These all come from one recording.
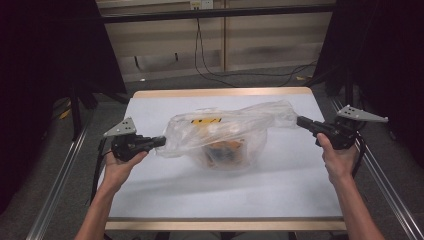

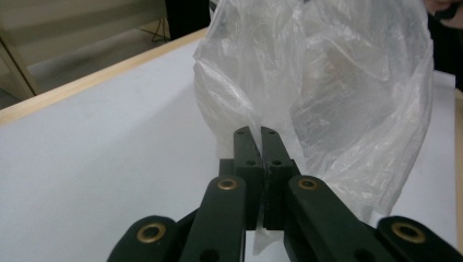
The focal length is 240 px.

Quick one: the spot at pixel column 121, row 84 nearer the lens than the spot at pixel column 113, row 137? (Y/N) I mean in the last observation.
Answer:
N
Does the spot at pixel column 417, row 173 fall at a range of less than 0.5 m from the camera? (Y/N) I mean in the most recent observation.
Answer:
Y
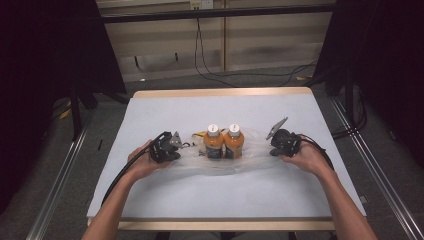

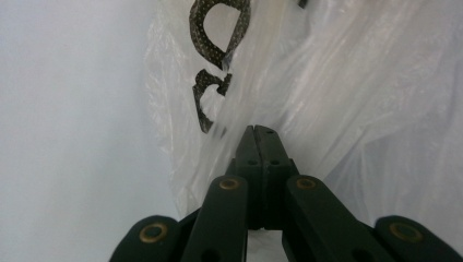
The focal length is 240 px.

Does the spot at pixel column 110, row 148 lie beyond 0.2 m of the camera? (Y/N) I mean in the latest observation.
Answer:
N
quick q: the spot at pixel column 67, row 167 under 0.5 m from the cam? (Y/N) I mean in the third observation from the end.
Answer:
Y
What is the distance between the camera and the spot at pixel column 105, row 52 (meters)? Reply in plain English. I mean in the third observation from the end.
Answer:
Its depth is about 1.762 m.
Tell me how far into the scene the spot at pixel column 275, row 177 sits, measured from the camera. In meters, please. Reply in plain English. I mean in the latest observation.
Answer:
Maybe 0.077 m.
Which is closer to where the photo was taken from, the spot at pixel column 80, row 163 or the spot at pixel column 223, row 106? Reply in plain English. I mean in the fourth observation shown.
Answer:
Looks like the spot at pixel column 223, row 106.
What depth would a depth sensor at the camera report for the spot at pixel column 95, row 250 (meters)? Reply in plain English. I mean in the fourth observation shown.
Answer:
Estimated at 0.129 m.
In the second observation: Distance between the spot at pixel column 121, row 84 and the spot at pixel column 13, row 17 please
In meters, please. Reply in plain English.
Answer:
1.196 m
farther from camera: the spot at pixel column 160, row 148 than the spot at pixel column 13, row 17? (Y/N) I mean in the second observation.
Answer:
N
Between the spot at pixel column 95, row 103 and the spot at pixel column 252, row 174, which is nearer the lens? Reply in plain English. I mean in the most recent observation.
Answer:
That would be the spot at pixel column 252, row 174.
